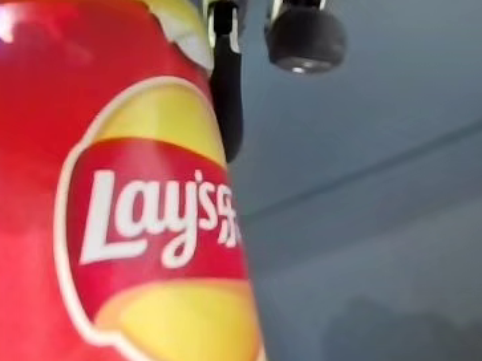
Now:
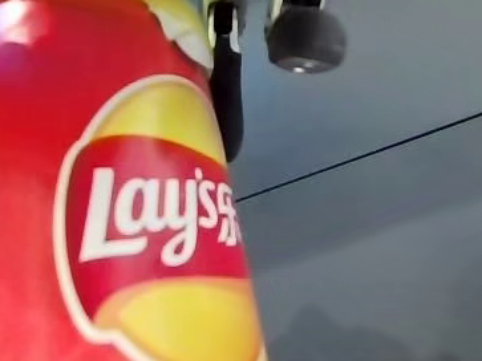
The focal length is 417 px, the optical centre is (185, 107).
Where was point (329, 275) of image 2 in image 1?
[428, 246]
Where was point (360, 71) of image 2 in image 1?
[449, 53]
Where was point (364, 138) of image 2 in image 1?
[456, 119]
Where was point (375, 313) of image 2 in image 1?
[473, 277]
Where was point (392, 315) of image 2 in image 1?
out of view
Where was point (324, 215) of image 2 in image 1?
[419, 193]
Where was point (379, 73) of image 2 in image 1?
[468, 55]
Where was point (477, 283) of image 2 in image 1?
out of view
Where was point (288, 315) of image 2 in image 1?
[390, 282]
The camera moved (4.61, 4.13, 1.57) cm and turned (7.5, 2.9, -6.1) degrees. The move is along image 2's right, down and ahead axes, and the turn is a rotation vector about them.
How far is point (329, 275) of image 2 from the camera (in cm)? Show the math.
Same point in image 1: (428, 246)
Lens distortion: small
With the camera's turn undone = (428, 246) rotated by (-7.5, -2.9, 6.1) degrees = (394, 330)
Parallax in x = 394 - 329 = 65 px
Pixels from centre = 394 - 185 = 209 px
Depth = (focal length * move right - pixels from centre * move ahead) / parallax = (417 * 4.61 - 209 * 1.57) / 65 = (1922.37 - 328.13) / 65 = 1594.24 / 65 = 24.5 cm
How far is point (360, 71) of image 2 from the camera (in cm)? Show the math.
Same point in image 1: (449, 53)
Lens distortion: small
With the camera's turn undone = (449, 53) rotated by (-7.5, -2.9, 6.1) degrees = (421, 135)
Parallax in y = 135 - 71 = 64 px
Pixels from centre = 135 - 107 = 28 px
Depth = (focal length * move down - pixels from centre * move ahead) / parallax = (417 * 4.13 - 28 * 1.57) / 64 = (1722.21 - 43.96) / 64 = 1678.25 / 64 = 26.2 cm
